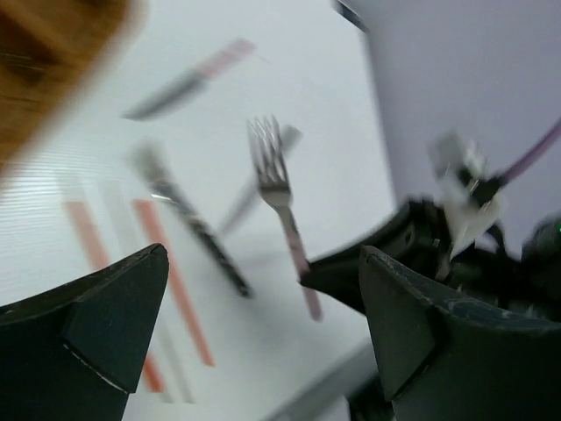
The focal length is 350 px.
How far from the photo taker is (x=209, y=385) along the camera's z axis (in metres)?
0.360

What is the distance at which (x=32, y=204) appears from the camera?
10.48 inches

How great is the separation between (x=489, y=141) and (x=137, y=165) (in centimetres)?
71.9

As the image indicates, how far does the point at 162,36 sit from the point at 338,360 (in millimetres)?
506

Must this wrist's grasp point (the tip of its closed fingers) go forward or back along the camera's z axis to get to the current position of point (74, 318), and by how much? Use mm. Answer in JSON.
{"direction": "back", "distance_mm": 67}

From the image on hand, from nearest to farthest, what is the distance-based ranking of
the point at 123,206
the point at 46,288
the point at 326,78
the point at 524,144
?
the point at 46,288 → the point at 123,206 → the point at 326,78 → the point at 524,144

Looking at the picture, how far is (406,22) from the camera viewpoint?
2.713ft

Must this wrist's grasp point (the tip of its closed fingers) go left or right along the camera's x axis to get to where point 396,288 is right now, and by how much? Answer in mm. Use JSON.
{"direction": "right", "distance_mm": 42}

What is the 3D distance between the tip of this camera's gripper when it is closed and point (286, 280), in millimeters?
332

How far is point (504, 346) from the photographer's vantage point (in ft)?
0.175

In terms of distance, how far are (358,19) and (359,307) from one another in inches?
27.62

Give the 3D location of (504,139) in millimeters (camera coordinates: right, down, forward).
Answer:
(481, -156, 710)

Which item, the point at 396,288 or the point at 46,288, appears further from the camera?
the point at 46,288

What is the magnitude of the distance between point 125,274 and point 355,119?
0.652 metres

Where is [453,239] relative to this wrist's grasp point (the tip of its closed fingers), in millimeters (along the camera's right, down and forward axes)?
(136, 2, 99)

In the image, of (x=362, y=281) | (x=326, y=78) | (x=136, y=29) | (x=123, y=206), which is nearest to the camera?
(x=362, y=281)

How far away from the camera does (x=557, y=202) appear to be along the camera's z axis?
2.170 feet

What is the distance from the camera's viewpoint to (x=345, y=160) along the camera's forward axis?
640 millimetres

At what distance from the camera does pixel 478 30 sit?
0.732 metres

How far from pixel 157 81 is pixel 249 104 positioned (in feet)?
0.450

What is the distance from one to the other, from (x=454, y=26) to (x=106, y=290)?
915 millimetres

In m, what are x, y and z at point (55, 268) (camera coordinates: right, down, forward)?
(-0.174, 0.044, 0.272)

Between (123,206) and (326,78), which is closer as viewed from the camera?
(123,206)

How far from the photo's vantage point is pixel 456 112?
766 millimetres

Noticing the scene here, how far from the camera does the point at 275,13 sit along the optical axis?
0.540m

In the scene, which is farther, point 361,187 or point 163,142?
point 361,187

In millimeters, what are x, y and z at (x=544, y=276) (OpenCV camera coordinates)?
(192, 45, 241)
